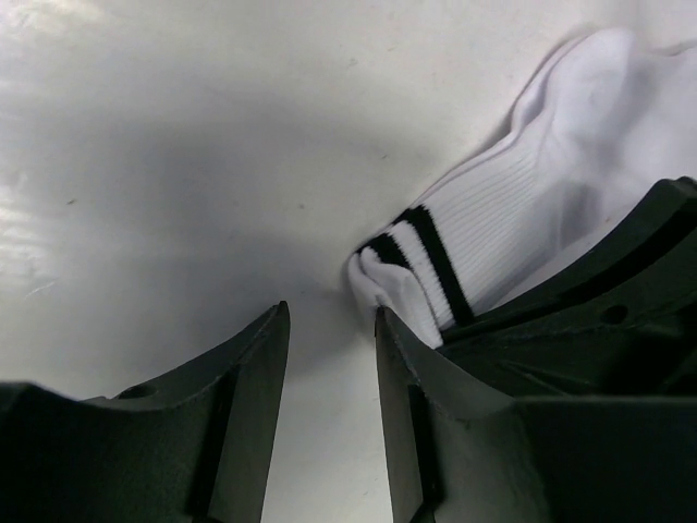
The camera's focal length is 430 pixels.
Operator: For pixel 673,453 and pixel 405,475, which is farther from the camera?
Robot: pixel 405,475
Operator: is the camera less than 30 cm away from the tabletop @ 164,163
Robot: Yep
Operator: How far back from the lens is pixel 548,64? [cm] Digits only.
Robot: 17.6
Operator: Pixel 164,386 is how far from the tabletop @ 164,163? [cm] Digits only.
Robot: 6.6
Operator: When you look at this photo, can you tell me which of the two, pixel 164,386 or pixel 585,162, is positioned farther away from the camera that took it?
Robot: pixel 585,162
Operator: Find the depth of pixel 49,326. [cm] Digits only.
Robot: 11.7
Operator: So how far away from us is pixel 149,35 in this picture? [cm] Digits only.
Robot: 10.6
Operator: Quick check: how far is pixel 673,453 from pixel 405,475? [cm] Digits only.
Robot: 5.2
